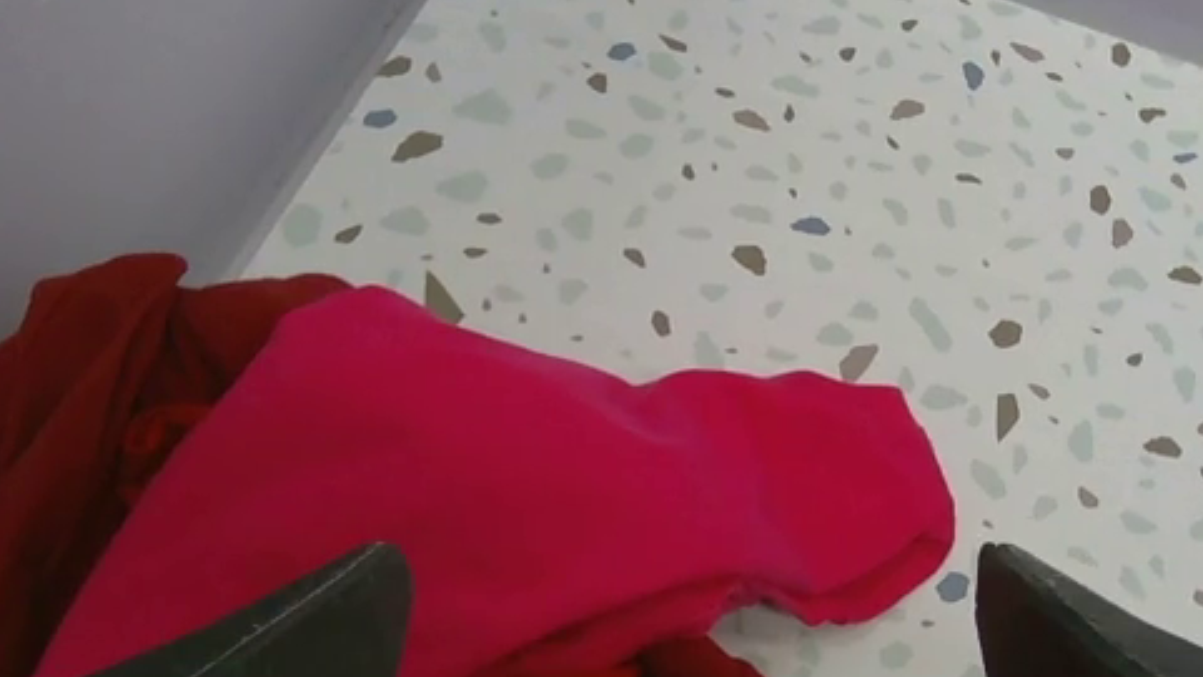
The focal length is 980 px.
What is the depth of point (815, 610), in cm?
37.9
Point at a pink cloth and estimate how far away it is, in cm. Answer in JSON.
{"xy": [585, 517], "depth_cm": 28.8}
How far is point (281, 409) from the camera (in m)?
0.30
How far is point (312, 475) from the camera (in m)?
0.29
